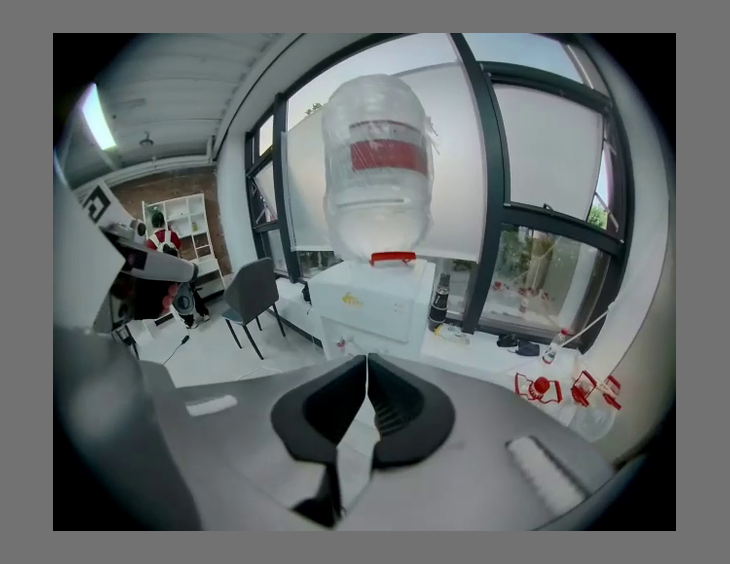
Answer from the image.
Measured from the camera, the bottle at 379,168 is 22.2 centimeters away.
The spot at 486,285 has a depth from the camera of 61.7 centimeters.
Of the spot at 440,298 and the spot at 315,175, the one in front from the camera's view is the spot at 440,298.
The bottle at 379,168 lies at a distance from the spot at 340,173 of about 8.2 centimeters.
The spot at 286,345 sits 120.7 centimeters from the camera.
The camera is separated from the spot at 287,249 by 146.3 centimeters.
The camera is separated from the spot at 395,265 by 35.3 centimeters.
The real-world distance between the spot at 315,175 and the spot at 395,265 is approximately 117.2 centimeters.
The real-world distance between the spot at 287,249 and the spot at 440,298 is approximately 147.7 centimeters.
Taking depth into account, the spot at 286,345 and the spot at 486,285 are 154.0 centimeters apart.
